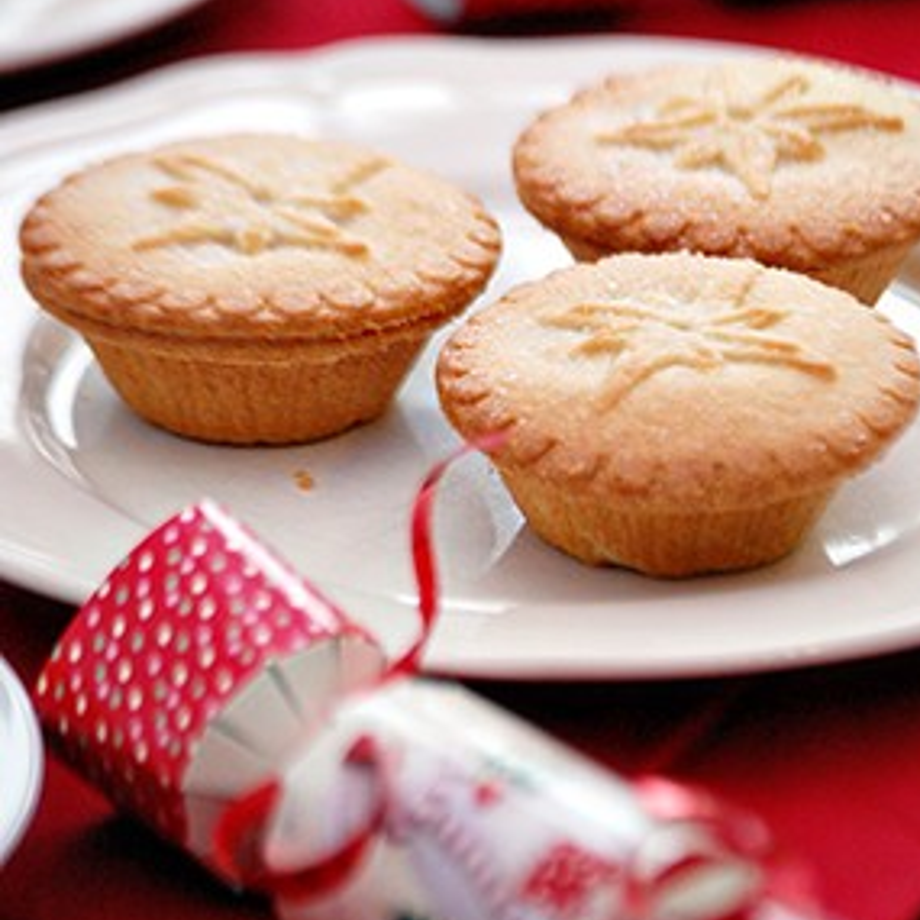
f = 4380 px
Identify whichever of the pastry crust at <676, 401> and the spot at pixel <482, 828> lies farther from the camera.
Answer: The pastry crust at <676, 401> sits farther back.
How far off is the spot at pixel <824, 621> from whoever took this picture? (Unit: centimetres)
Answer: It's 62.0 centimeters away.
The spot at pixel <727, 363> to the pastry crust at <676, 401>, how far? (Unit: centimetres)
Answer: Estimated: 1.3 centimeters.
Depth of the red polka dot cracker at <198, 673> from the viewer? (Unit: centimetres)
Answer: About 57.7 centimeters.
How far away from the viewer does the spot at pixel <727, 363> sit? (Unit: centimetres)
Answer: It's roughly 64.3 centimeters from the lens.
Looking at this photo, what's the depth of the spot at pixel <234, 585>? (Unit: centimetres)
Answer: I'd say 58.3 centimeters.
